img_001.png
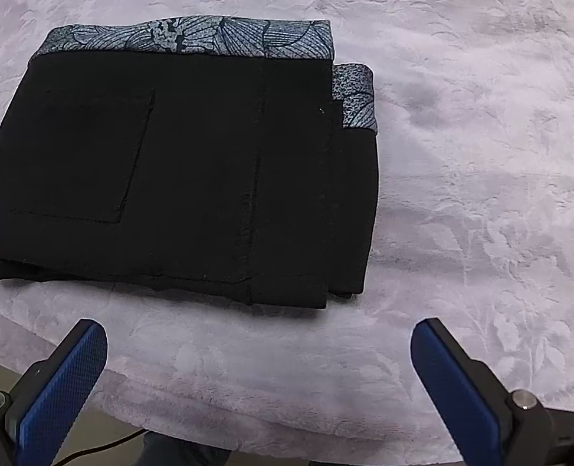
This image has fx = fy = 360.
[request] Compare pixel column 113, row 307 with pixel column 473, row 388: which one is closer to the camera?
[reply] pixel column 473, row 388
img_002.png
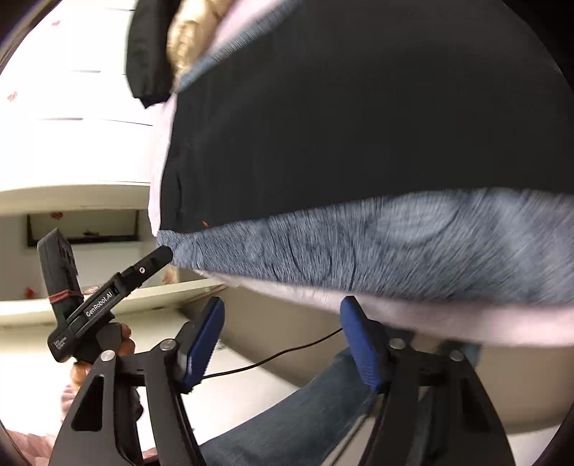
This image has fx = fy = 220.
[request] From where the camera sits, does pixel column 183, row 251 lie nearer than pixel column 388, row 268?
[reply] no
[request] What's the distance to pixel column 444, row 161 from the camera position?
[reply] 3.7 in
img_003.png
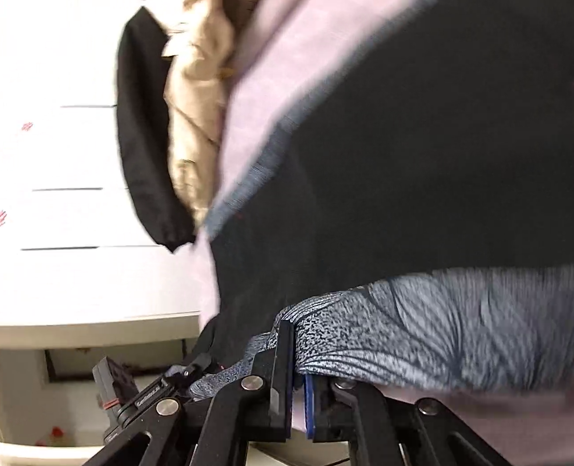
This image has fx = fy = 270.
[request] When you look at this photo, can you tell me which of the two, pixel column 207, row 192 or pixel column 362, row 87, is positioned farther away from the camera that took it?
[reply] pixel column 207, row 192
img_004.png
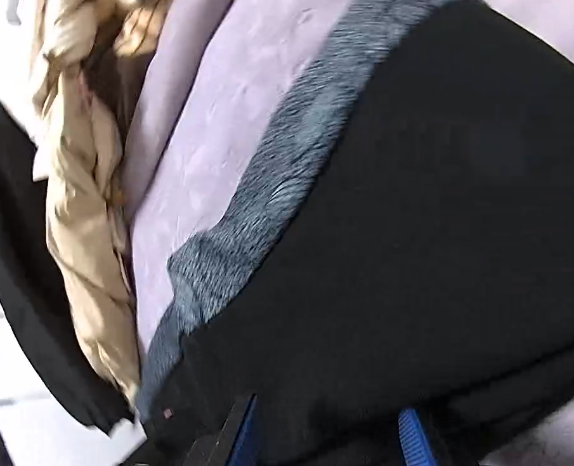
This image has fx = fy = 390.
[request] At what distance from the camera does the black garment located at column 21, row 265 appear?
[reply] 18.0 in
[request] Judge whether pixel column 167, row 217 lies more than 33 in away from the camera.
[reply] no
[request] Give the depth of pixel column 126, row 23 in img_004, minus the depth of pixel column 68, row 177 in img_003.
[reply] -29.5 in
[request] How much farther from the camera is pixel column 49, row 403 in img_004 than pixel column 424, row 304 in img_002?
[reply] 41.4 in
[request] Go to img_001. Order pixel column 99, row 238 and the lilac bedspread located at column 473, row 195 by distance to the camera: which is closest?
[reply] pixel column 99, row 238
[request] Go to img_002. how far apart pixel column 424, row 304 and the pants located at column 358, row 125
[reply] 4.7 in
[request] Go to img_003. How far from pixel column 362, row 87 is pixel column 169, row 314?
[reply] 50.9 in
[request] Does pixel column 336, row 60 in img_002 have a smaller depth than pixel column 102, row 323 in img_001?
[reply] yes
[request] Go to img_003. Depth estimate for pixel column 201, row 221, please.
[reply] 20.1 in
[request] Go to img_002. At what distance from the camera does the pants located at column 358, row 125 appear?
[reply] 5.0 in
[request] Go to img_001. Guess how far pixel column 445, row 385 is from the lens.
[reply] 3.6 in
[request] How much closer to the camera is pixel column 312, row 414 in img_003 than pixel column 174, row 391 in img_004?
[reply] 11.5 in
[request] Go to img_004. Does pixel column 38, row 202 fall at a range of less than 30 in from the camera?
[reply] yes
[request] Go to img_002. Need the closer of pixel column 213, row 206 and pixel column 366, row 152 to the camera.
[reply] pixel column 366, row 152
